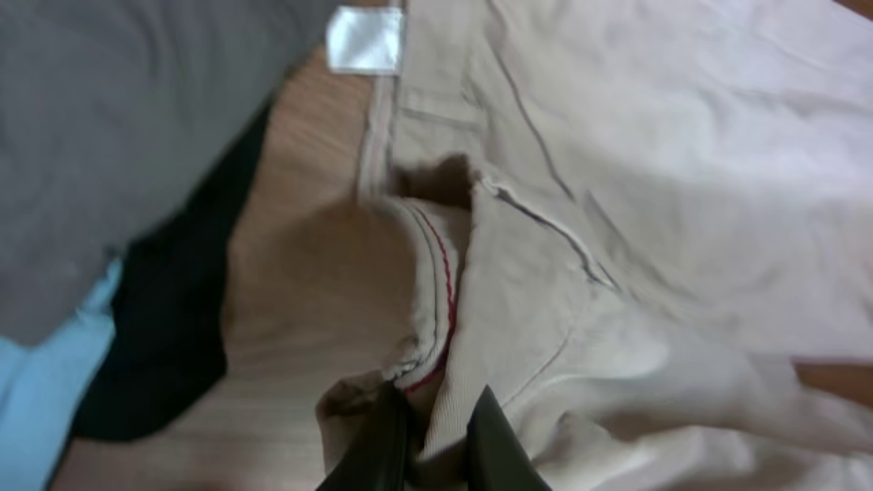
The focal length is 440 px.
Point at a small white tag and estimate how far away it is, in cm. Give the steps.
Position in the image: (364, 29)
Opposite edges: (326, 39), (400, 42)
Span in pixels = √((400 - 326)² + (42 - 39)²) = 74 px
True span ≈ 4.3 cm
Depth = focal length × true span / span in pixels = 440 × 4.3 / 74 = 25.6 cm
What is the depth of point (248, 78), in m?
0.20
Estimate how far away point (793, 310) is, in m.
0.34
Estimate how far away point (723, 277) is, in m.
0.33
